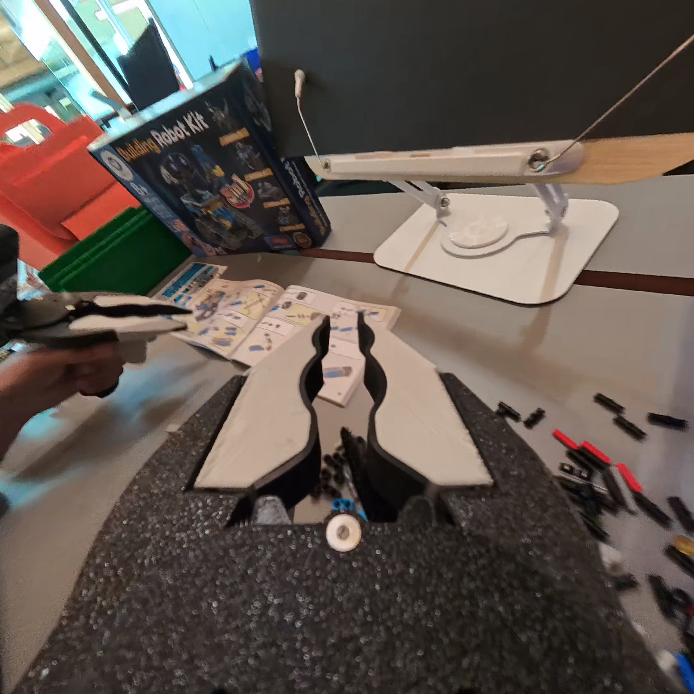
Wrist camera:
In three-dimensional space, how far apart are the point at (x=581, y=133) and the point at (x=621, y=127), in cm? Tell me briefly. Answer: Around 1.7 centimeters.
Depth-wise, the point at (x=225, y=352) or the point at (x=529, y=163): which comes first? Tell me briefly. Answer: Closer: the point at (x=529, y=163)
What's the camera's distance to the point at (x=91, y=400), in cm? Tell me briefly. Answer: Depth: 42.6 centimeters.
Is the point at (x=325, y=58) less than 10 centimeters from the camera? Answer yes or no. Answer: No
